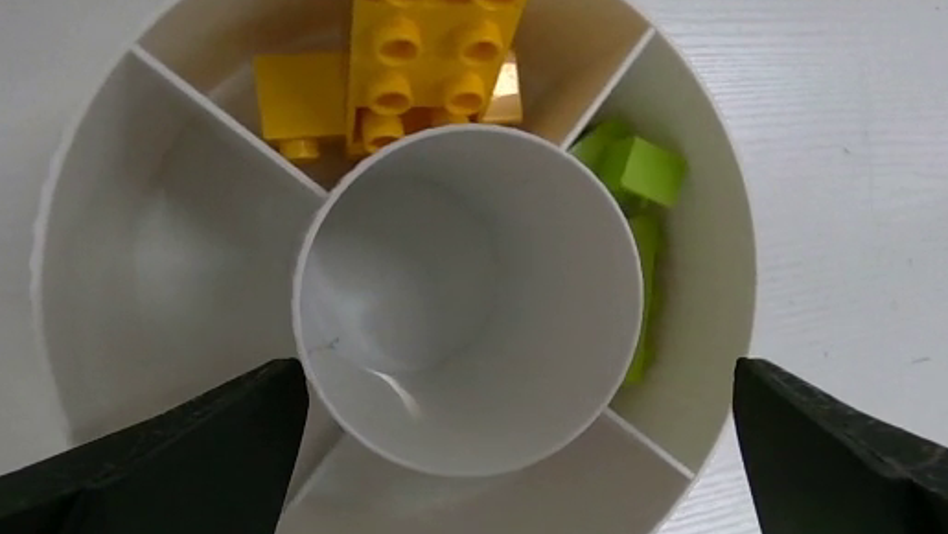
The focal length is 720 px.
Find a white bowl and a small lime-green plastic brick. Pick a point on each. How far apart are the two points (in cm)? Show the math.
White bowl: pixel (175, 220), depth ≈ 19.4 cm
Small lime-green plastic brick: pixel (641, 170), depth ≈ 17.9 cm
Offset across the image ≈ 12.5 cm
Depth offset = 19.4 − 17.9 = 1.5 cm
Total distance = √(offset across the image² + depth offset²) = √(12.5² + 1.5²) = 12.6 cm
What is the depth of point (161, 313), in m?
0.193
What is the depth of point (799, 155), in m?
0.285
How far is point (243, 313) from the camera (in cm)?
20.7
